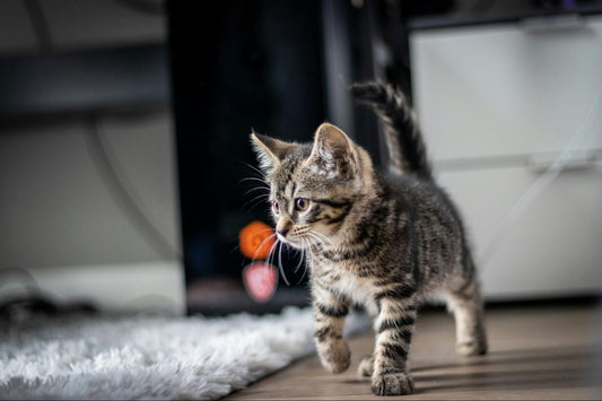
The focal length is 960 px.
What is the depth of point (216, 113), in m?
0.930
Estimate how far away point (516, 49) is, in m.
0.949
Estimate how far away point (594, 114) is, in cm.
93.5
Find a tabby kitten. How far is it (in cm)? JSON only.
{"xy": [373, 238], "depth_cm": 63.6}
